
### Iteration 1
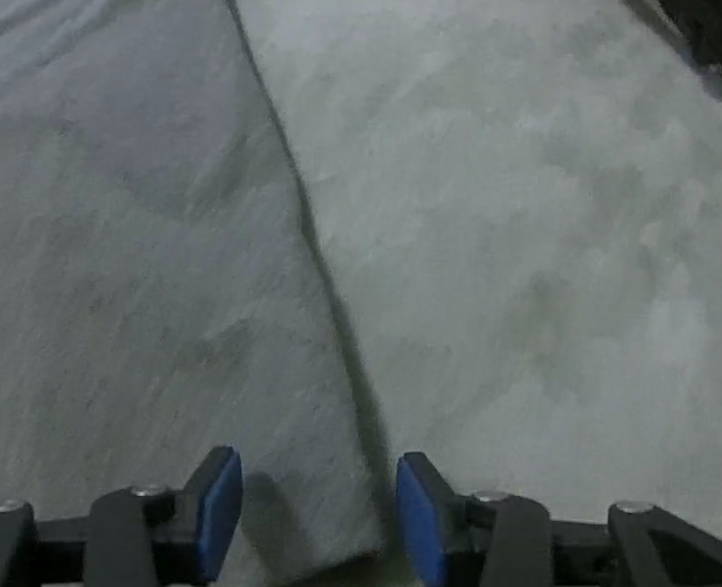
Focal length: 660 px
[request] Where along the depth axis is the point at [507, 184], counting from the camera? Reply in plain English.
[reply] Depth: 8.4in.
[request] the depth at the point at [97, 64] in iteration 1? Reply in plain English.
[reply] About 12.2in.
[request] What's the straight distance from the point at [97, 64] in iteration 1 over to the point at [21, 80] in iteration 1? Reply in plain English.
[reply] I'd say 2.2in.

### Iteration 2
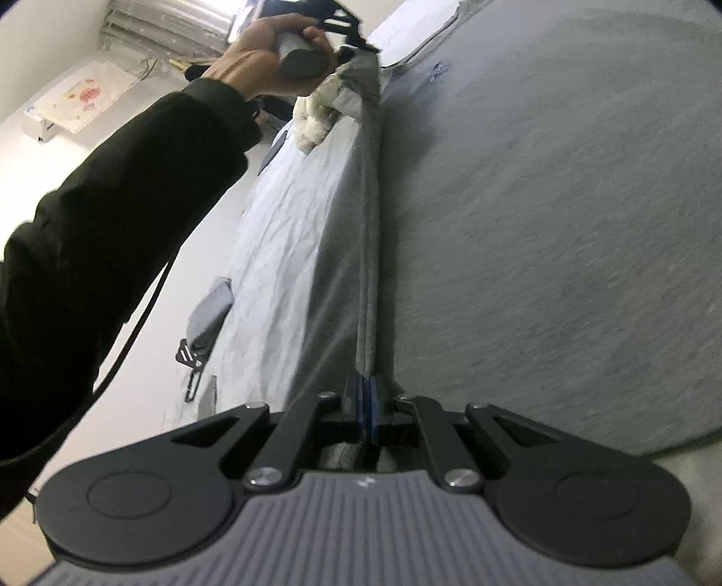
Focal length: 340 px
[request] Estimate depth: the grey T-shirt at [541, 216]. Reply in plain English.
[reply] Roughly 5.3in.

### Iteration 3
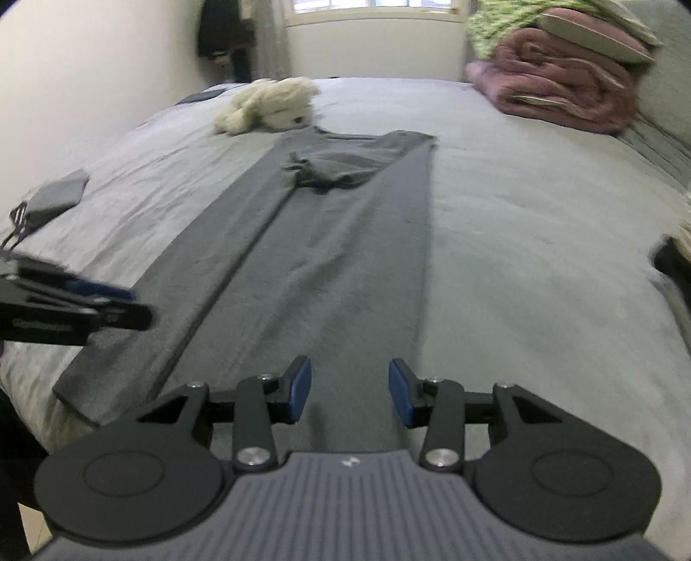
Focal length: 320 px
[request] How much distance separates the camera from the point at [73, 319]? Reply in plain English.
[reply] Roughly 4.8in from the viewpoint.
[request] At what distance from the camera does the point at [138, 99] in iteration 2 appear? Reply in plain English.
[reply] Approximately 67.4in.

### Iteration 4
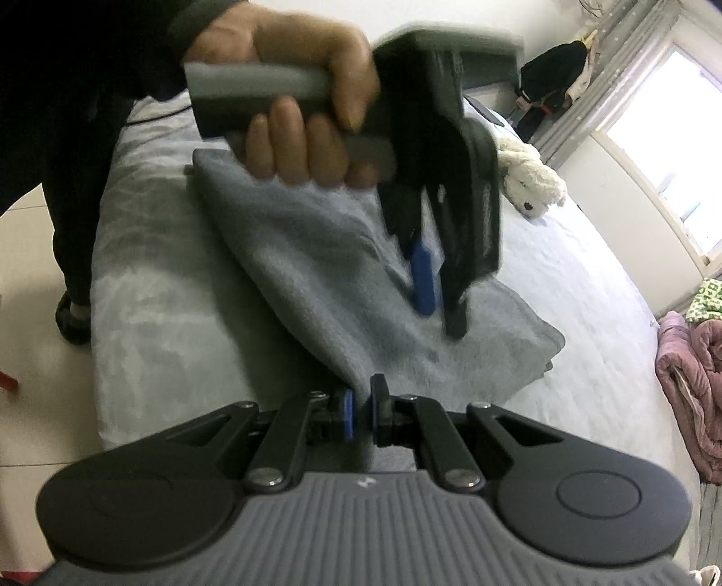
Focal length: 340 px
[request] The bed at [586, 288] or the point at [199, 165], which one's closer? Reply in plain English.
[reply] The point at [199, 165] is nearer the lens.

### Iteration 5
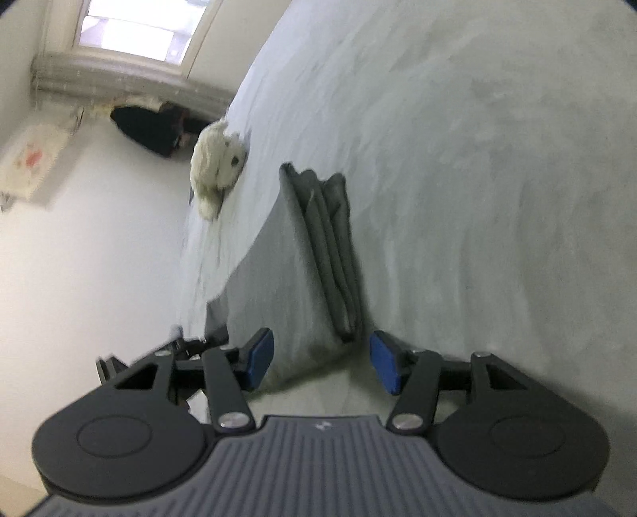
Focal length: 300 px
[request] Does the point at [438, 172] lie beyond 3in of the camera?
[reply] yes
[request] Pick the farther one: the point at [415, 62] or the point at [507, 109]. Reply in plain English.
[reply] The point at [415, 62] is farther.
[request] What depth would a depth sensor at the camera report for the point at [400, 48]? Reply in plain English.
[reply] Looks like 8.7in.

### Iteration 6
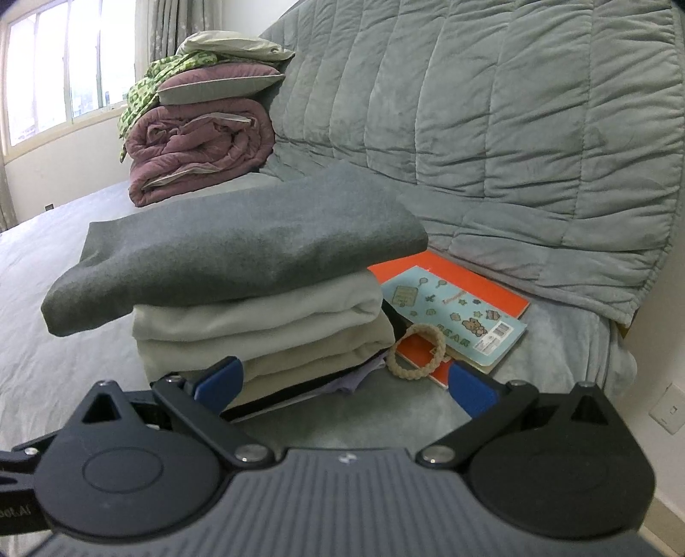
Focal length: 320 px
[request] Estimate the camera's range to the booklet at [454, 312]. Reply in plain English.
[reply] Around 12.6in.
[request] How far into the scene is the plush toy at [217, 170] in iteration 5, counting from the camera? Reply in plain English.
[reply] 25.1in or so.
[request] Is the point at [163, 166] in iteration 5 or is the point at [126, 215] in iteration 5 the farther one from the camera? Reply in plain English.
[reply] The point at [163, 166] in iteration 5, it's more distant.
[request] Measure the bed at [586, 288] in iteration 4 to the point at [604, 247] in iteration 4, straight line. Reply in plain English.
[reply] About 31.6in apart.
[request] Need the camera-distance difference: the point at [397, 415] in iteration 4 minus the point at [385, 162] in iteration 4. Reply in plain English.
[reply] Approximately -3.3in.
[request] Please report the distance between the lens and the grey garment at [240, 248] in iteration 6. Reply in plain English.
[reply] Depth: 7.1in.
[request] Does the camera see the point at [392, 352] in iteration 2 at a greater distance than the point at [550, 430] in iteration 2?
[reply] yes
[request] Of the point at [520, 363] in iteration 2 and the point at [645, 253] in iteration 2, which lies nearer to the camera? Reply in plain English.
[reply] The point at [645, 253] in iteration 2, by the look of it.
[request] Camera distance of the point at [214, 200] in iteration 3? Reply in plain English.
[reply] Close to 14.7in.
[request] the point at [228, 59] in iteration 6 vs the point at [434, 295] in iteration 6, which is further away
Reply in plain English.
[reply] I think the point at [228, 59] in iteration 6.
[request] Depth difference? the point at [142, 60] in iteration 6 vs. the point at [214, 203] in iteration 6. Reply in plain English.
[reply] The point at [142, 60] in iteration 6 is 55.7in farther back.
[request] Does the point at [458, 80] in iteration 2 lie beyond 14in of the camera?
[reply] no
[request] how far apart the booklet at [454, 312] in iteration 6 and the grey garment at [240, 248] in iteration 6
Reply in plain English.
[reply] They're about 9.0in apart.
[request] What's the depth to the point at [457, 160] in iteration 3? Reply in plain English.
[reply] The point at [457, 160] in iteration 3 sits about 17.4in away.
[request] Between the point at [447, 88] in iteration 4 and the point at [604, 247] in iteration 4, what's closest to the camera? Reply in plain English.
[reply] It's the point at [447, 88] in iteration 4.
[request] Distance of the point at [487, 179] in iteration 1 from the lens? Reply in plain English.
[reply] 8.5in from the camera.
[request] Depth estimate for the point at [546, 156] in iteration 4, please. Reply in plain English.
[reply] Approximately 87.8in.
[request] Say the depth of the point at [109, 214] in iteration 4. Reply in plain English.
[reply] Looks like 7.4in.
